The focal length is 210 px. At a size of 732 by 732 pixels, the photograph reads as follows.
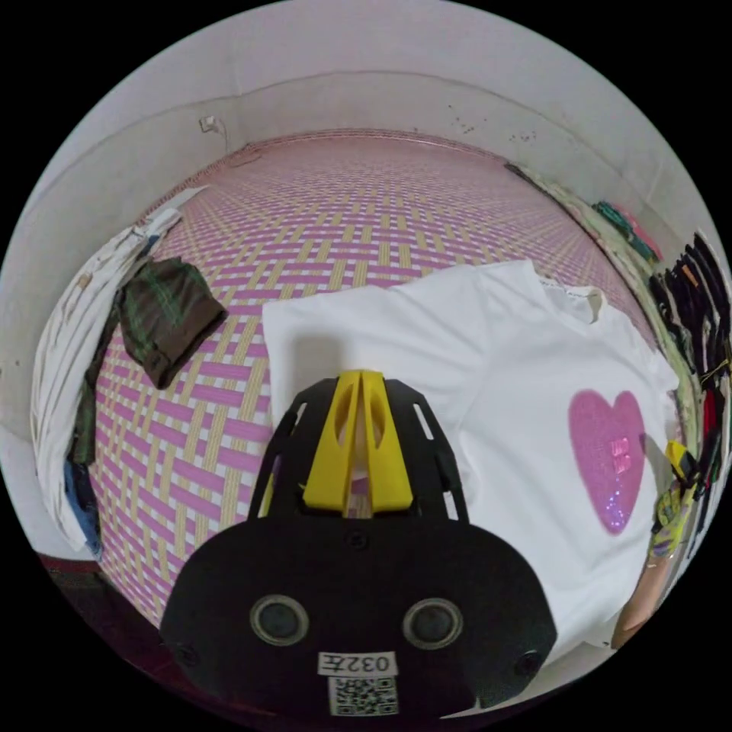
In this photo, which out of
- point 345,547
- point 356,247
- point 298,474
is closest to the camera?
point 345,547

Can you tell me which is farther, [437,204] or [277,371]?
[437,204]

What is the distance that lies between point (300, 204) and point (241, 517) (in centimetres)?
44.1

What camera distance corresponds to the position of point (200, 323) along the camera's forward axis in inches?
6.71

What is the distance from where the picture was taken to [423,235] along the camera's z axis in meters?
0.253

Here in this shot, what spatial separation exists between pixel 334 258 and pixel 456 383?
186 mm

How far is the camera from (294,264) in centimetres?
22.0

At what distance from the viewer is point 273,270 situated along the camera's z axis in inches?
8.53

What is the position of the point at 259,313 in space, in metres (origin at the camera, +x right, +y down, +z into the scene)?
(-0.105, -0.058, 0.189)

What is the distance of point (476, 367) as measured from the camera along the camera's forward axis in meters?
0.166

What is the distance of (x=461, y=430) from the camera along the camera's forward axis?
0.487 ft

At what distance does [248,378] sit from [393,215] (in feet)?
1.002

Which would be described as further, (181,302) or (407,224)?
(407,224)

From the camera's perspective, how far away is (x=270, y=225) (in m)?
0.269

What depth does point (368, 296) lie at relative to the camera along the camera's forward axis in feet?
0.597

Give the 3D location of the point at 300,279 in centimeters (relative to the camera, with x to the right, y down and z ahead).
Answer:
(-7.1, -9.9, 20.9)

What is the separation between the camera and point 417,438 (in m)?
0.083

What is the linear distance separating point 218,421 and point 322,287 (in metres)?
0.155

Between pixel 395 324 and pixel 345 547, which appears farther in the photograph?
pixel 395 324

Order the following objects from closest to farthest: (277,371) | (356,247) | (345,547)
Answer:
(345,547) < (277,371) < (356,247)

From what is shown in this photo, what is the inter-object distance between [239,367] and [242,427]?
52 mm

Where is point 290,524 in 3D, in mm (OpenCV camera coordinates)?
(-21, 41, 48)

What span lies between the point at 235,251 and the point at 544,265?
18.62 inches
